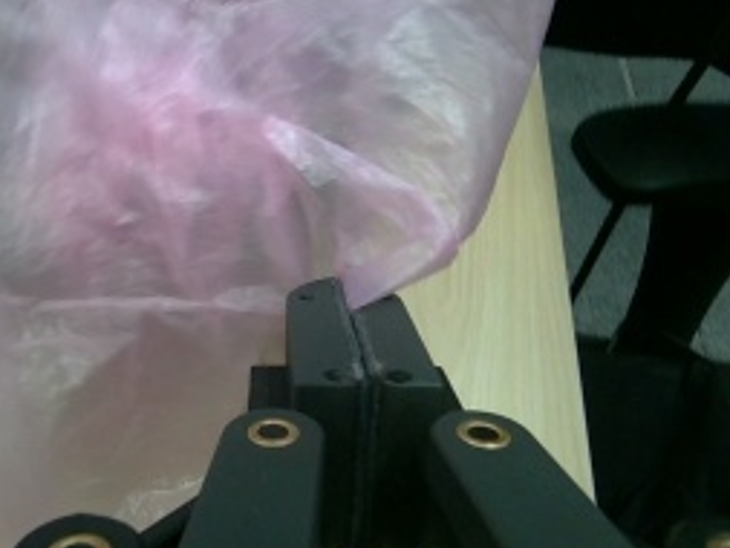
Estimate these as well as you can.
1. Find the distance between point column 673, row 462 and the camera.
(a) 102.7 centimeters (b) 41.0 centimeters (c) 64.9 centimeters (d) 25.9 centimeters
b
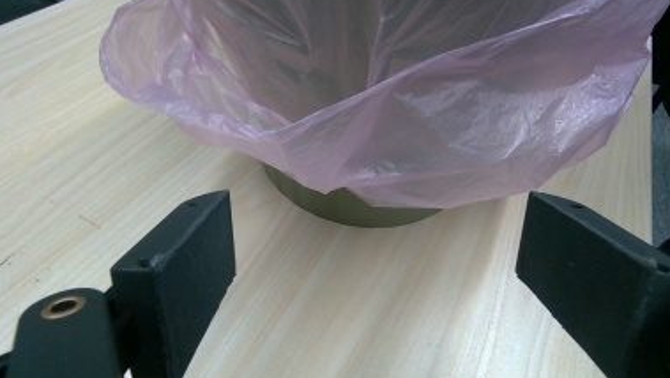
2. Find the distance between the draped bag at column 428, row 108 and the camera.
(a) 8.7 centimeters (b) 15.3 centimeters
b
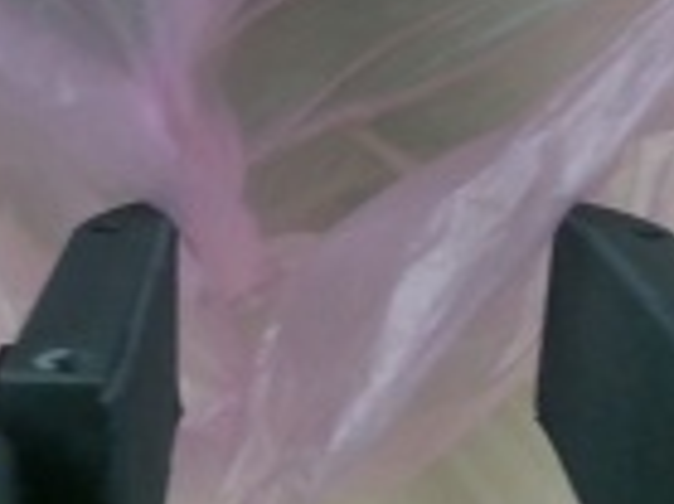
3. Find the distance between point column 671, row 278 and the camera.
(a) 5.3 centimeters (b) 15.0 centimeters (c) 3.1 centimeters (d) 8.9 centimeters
d
